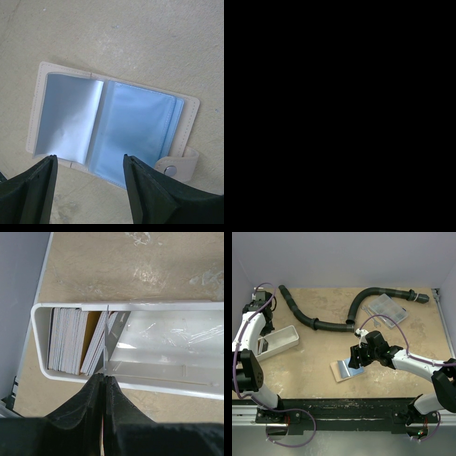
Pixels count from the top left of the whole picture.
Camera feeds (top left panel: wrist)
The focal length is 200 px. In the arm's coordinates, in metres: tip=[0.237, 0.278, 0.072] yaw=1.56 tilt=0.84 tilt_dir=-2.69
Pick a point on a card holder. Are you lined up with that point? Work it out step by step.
Card holder: pixel (134, 126)
Going straight down, the gripper lands at: (115, 137)
Error right in the image ≈ 0.019 m
Error up in the image ≈ 0.012 m
Image right, in the arm's axes = (cos(yaw), sin(yaw)) = (cos(1.56), sin(1.56)) = (0.011, 1.000)
Image up, in the arm's axes = (-sin(yaw), cos(yaw)) = (-1.000, 0.011)
Move = error right × image right + error up × image up = 0.019 × (0.011, 1.000) + 0.012 × (-1.000, 0.011) = (-0.012, 0.019) m
Goal = tip + move = (0.237, 0.278) + (-0.012, 0.019) = (0.225, 0.297) m
Distance to move = √((-0.012)² + 0.019²) = 0.022 m
Lined up (within 0.02 m)? 0.022 ≥ 0.02, so no
